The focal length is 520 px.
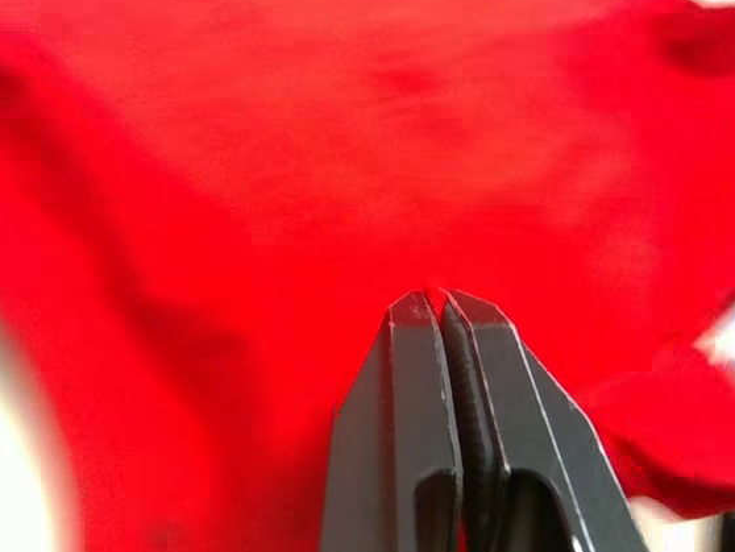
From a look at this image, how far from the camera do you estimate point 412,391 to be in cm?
6.4

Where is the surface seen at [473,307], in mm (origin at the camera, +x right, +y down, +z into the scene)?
(17, 5, 81)

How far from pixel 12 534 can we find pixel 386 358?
0.082m

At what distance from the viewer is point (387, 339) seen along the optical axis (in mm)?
74

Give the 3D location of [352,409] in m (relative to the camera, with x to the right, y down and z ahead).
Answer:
(-0.002, 0.016, 0.065)

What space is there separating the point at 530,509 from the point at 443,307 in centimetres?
3.5

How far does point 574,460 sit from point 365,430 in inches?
0.95

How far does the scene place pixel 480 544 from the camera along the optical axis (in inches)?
2.40

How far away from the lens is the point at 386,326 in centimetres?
7.6

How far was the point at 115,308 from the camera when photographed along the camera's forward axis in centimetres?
11.3

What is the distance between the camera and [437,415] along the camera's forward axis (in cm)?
6.2

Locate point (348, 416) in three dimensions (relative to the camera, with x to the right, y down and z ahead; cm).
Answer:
(-0.2, 1.7, 6.4)

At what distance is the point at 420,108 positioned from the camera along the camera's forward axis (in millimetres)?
167

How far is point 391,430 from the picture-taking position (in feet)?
0.201

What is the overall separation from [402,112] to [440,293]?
0.092 meters

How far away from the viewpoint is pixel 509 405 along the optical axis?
63 millimetres

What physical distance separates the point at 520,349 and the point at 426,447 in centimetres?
2.1
